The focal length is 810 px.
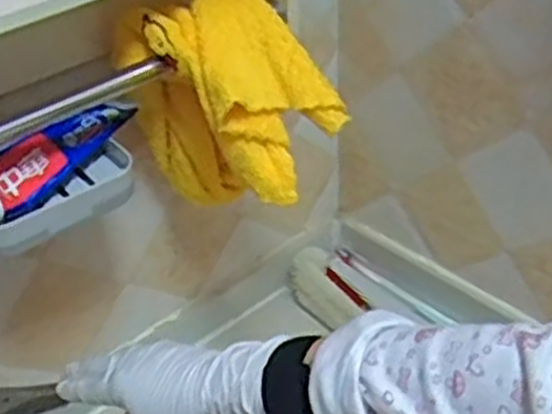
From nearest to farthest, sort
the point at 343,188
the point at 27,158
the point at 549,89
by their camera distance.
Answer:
1. the point at 27,158
2. the point at 549,89
3. the point at 343,188

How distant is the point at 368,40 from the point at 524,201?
0.23 meters

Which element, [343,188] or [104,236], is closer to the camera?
[104,236]

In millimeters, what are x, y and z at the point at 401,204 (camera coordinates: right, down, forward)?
(140, -3, 909)

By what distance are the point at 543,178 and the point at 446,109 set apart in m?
0.12

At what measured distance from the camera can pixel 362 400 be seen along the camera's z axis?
0.44 m

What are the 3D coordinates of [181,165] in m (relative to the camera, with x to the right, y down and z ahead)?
(-0.082, -0.036, 0.701)

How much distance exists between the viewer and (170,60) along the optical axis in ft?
1.93

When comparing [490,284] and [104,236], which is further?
[490,284]

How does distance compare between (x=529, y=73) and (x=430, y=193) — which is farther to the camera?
(x=430, y=193)

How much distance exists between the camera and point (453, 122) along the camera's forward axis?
793 mm

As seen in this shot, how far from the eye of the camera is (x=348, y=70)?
34.26 inches

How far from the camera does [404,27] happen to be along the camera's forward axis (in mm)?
792

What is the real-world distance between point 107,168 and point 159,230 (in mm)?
188

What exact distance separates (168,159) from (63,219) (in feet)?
0.46

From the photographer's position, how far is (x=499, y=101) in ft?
2.43

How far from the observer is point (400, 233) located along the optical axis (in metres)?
0.93

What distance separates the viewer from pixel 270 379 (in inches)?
19.11

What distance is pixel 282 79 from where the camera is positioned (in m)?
0.60

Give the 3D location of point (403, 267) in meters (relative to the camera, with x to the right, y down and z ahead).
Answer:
(0.148, 0.070, 0.941)

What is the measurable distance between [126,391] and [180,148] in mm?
228

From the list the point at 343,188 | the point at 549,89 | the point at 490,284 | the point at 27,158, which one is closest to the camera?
the point at 27,158

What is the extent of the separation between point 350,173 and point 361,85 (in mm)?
121
